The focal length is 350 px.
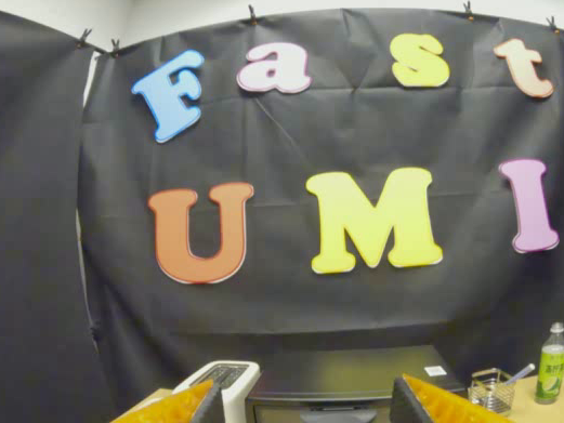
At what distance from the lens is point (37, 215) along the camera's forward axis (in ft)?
2.68

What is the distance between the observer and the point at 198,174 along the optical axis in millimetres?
993

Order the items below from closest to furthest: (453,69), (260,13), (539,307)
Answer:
(539,307)
(453,69)
(260,13)

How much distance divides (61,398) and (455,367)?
111.0 cm

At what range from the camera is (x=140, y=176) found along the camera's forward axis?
101.3 cm

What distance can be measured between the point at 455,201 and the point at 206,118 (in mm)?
781

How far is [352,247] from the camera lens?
2.877 ft

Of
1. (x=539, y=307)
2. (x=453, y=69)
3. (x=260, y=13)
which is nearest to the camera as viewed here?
(x=539, y=307)

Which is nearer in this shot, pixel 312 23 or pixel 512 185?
pixel 512 185

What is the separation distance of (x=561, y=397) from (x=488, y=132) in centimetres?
84.6

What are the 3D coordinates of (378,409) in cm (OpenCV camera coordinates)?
(12.8, 30.7, 38.8)

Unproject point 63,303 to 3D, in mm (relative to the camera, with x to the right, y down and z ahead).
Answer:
(-641, 281, 826)

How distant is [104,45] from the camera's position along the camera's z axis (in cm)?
125.7

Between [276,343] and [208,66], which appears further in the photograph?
[208,66]

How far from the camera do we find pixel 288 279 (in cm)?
87.5

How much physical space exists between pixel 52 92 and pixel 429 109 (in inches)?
47.52

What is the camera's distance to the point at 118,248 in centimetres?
94.4

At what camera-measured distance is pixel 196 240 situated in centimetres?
93.9

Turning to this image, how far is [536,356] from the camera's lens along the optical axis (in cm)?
70.8

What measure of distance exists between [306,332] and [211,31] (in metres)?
1.22

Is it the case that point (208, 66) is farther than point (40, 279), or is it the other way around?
point (208, 66)

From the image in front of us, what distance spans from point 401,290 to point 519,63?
996mm

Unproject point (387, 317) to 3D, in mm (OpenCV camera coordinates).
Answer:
(261, 302, 806)
